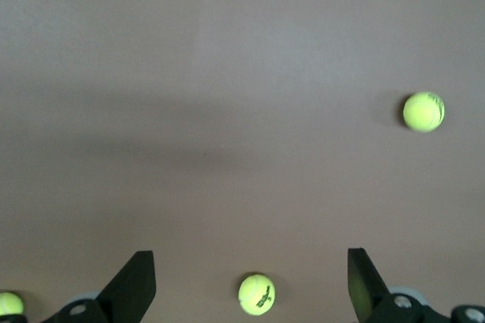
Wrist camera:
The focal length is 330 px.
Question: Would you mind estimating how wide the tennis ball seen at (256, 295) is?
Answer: Approximately 6.7 cm

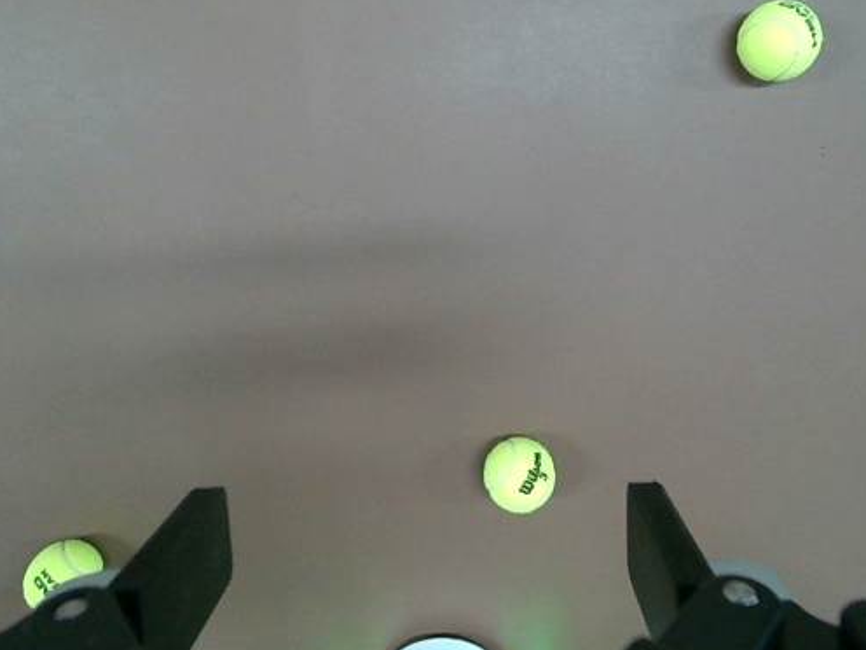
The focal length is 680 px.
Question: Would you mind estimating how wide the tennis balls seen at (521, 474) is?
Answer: Approximately 6.9 cm

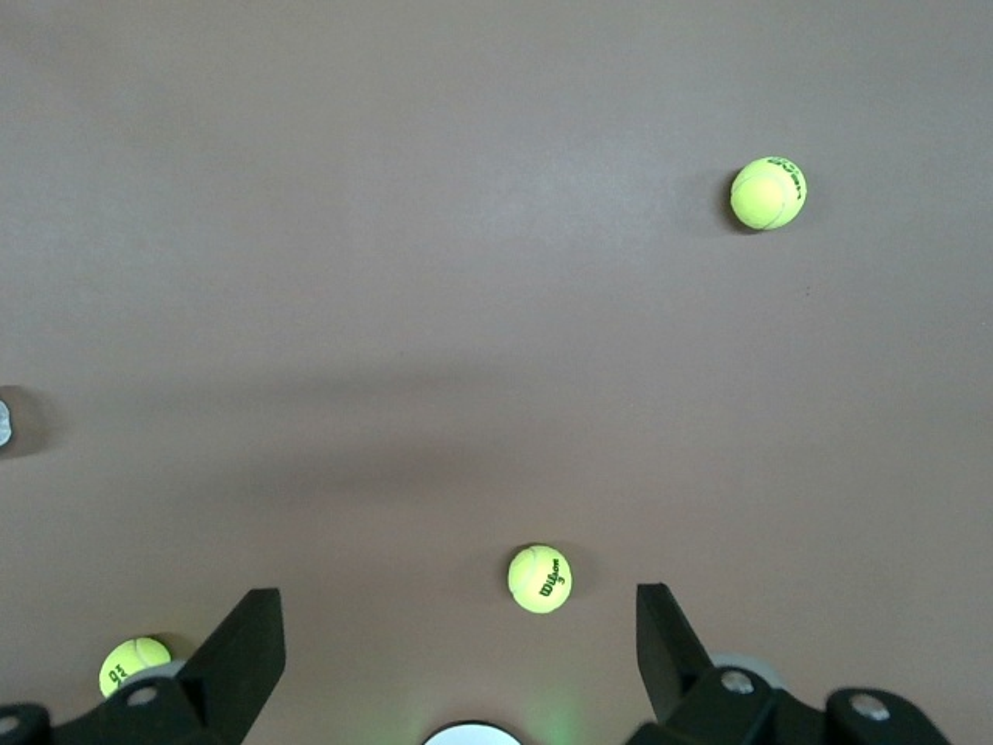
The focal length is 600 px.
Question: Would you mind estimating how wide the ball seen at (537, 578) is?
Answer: Approximately 6.9 cm

